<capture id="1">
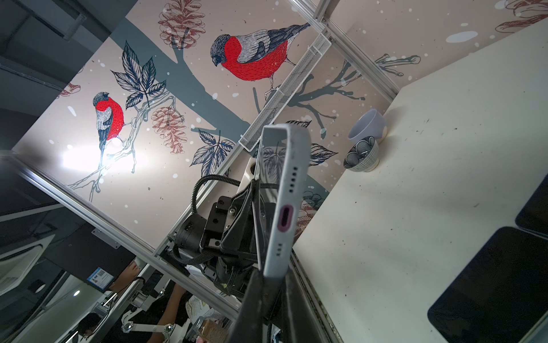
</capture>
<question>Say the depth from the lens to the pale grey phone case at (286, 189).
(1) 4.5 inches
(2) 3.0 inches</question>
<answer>2</answer>
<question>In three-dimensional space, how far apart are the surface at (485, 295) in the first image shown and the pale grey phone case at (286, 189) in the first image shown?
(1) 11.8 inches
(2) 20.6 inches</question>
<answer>1</answer>
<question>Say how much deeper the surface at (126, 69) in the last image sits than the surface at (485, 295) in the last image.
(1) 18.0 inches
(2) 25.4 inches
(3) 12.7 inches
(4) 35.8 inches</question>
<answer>1</answer>
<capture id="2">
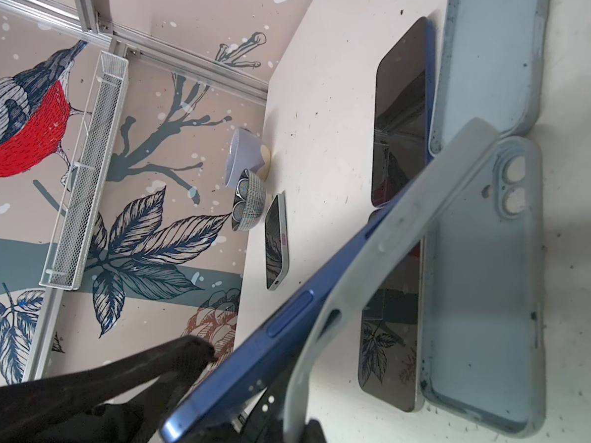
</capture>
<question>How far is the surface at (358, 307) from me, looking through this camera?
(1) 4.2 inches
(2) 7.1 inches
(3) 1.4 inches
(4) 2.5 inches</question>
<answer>1</answer>
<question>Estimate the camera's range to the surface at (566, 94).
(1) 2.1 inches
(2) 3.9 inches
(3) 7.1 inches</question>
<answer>3</answer>
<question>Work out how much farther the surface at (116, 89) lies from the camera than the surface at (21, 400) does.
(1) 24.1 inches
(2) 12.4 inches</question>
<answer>1</answer>
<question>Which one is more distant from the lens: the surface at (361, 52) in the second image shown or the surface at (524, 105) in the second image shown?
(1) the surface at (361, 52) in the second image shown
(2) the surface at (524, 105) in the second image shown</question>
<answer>1</answer>
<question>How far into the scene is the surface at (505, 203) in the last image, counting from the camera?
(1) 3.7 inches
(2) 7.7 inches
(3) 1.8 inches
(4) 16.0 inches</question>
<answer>2</answer>
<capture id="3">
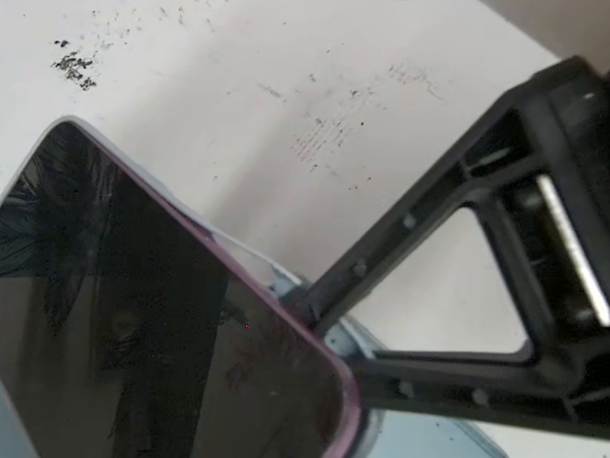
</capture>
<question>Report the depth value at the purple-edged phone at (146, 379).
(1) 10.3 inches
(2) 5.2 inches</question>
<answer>2</answer>
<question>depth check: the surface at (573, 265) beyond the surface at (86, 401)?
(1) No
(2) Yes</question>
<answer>1</answer>
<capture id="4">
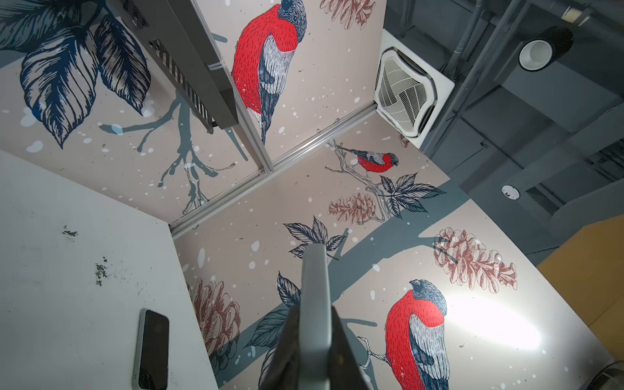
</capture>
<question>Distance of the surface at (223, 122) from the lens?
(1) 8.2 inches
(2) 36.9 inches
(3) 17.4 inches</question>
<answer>3</answer>
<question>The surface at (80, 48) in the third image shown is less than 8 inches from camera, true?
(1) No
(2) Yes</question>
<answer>1</answer>
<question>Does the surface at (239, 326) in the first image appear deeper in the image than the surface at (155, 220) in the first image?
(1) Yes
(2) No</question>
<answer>2</answer>
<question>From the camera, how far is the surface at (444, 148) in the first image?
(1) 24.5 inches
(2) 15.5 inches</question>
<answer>2</answer>
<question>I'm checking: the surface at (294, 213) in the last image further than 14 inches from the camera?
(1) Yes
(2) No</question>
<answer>1</answer>
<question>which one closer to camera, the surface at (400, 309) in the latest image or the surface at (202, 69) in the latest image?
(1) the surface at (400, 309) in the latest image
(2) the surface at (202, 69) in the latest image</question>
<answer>2</answer>
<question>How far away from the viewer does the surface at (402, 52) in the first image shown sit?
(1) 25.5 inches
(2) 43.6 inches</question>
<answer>1</answer>
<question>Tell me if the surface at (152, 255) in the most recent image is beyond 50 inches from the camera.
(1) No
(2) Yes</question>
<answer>1</answer>
